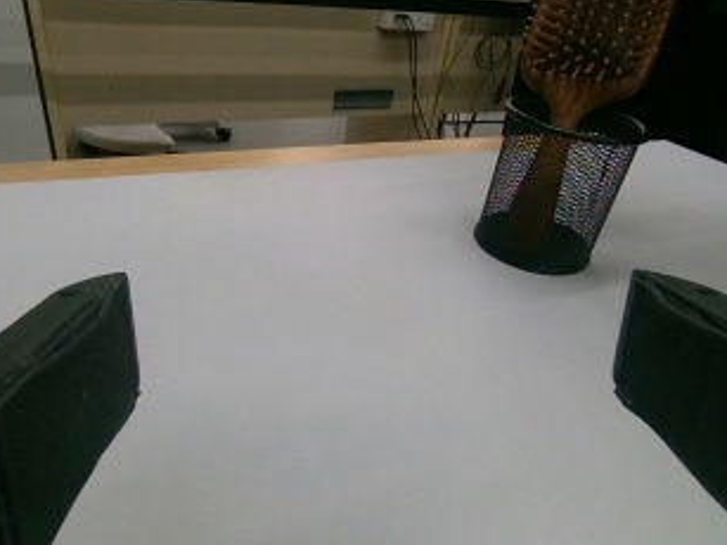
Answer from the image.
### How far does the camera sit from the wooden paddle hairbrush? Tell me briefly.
Somewhere near 31.8 centimetres.

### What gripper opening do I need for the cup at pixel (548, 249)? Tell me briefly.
Maybe 7.4 centimetres.

